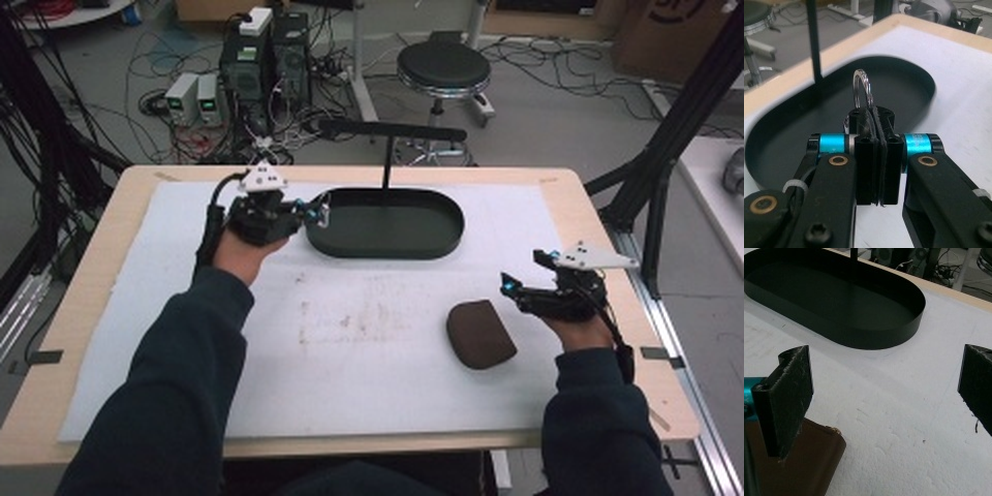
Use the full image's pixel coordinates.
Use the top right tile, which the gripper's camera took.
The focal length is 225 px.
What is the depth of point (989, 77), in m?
0.40
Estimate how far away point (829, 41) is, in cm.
188.5
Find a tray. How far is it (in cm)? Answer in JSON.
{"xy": [785, 150], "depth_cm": 28.6}
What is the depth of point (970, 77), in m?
0.40
